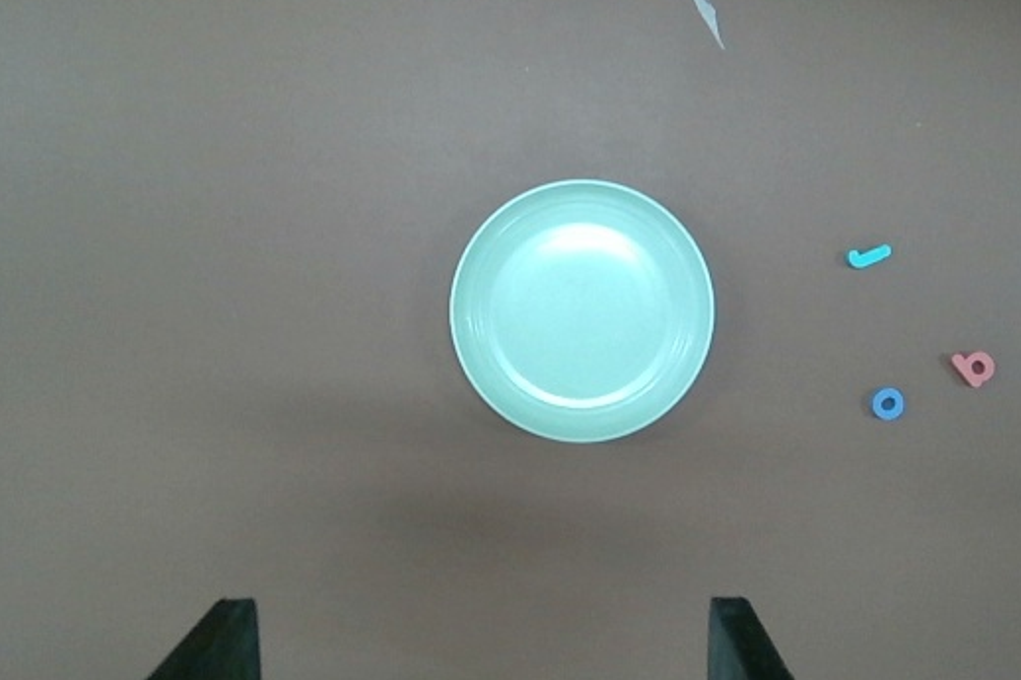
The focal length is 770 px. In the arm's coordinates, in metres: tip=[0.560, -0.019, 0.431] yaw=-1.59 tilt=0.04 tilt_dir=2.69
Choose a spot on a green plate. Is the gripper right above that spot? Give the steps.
Green plate: pixel (582, 312)
Where the gripper would land: (531, 336)
Offset right in the picture ≈ 0.040 m
Offset up in the picture ≈ 0.018 m
Picture right, in the arm's axes = (cos(yaw), sin(yaw)) = (cos(-1.59), sin(-1.59)) = (-0.019, -1.000)
Picture up, in the arm's axes = (-sin(yaw), cos(yaw)) = (1.000, -0.019)
Move = offset right × picture right + offset up × picture up = 0.040 × (-0.019, -1.000) + 0.018 × (1.000, -0.019) = (0.017, -0.040) m
New position = tip + move = (0.560, -0.019) + (0.017, -0.040) = (0.577, -0.059) m
Distance to move = √(0.017² + (-0.040)²) = 0.043 m
Lined up (within 0.02 m)? 0.043 ≥ 0.02, so no
